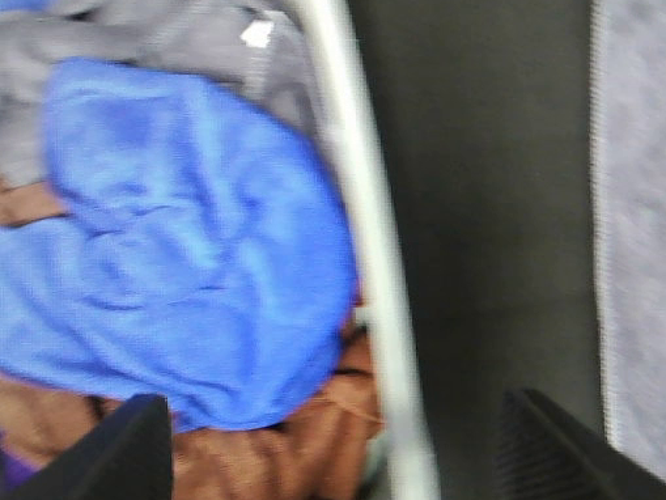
Q: Looking at the image, how far left or right of the fingertips is the blue cloth located at (166, 258) in cm? Number only. Use signs: + is left.
A: 8.1
Q: How far forward, along the gripper's axis, is the blue cloth located at (166, 258) from the tips of the jaws in cm? Number only.
A: 20.7
